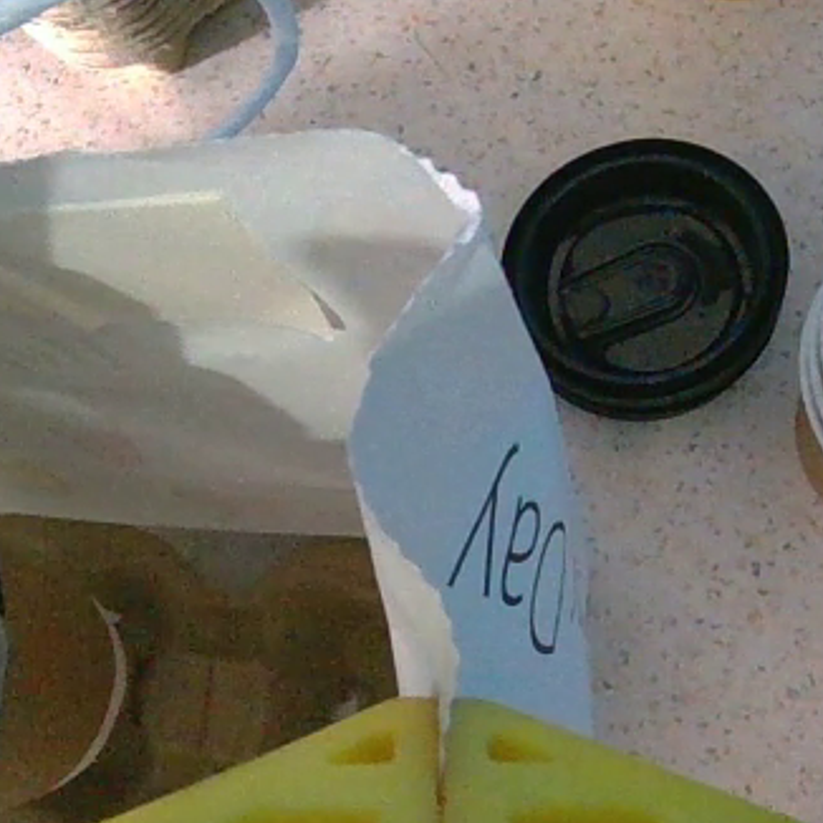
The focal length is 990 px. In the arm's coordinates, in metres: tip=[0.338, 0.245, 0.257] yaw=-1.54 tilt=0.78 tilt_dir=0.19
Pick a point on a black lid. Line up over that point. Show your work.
Black lid: pixel (642, 258)
Where the gripper would land: (557, 707)
Gap right in the picture ~ 0.036 m
Gap up in the picture ~ 0.143 m
Picture right, in the arm's axes = (cos(yaw), sin(yaw)) = (cos(-1.54), sin(-1.54)) = (0.031, -1.000)
Picture up, in the arm's axes = (-sin(yaw), cos(yaw)) = (1.000, 0.031)
Move = gap right * picture right + gap up * picture up = 0.036 * (0.031, -1.000) + 0.143 * (1.000, 0.031) = (0.144, -0.032) m
New position = tip + move = (0.338, 0.245) + (0.144, -0.032) = (0.482, 0.213) m
Distance to move = sqrt(0.144**2 + (-0.032)**2) = 0.148 m
Lined up already (within 0.02 m)? 0.148 >= 0.02, so no
